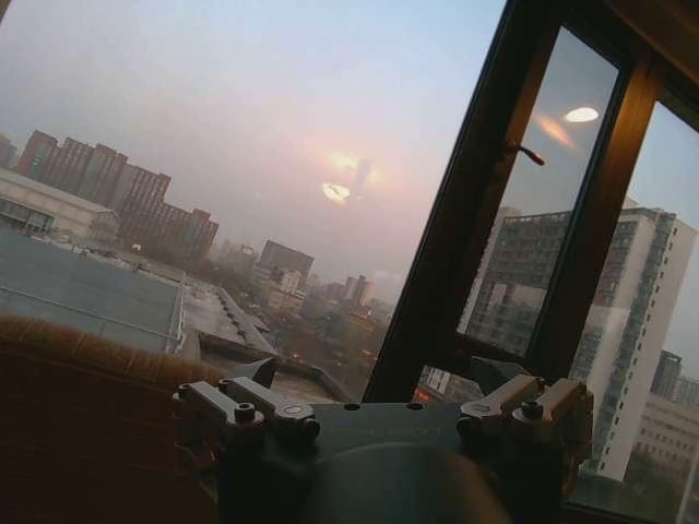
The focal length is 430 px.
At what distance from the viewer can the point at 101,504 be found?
1.156 ft

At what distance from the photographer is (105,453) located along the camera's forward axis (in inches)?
13.87

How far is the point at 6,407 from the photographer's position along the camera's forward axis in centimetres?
32.4

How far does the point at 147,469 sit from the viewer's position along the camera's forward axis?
36.3cm

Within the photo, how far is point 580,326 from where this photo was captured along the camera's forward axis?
1.49 m

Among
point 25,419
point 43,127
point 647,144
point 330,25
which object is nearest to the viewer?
point 25,419

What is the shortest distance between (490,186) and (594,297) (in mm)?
648

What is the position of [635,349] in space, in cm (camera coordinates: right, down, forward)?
(109.0, 32.6, 167.8)

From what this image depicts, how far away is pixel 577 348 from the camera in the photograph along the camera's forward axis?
149.2 cm

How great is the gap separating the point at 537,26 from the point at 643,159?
68.9 cm

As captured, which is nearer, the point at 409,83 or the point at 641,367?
the point at 409,83

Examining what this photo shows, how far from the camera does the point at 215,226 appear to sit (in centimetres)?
111.1

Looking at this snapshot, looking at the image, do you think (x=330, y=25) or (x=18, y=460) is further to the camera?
(x=330, y=25)

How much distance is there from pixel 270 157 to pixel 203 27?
35.2 centimetres

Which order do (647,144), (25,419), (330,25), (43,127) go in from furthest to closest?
(647,144), (330,25), (43,127), (25,419)

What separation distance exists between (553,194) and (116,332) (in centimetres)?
139.3

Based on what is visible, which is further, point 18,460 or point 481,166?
point 481,166

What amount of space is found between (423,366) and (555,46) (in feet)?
3.75

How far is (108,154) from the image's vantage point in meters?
1.02

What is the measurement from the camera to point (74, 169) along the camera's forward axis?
999 mm

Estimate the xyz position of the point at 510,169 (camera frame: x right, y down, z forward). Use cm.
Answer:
(48.1, -29.8, 133.4)

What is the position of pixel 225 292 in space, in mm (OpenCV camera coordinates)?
(-337, 67, 1130)

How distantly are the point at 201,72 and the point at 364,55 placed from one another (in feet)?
1.48
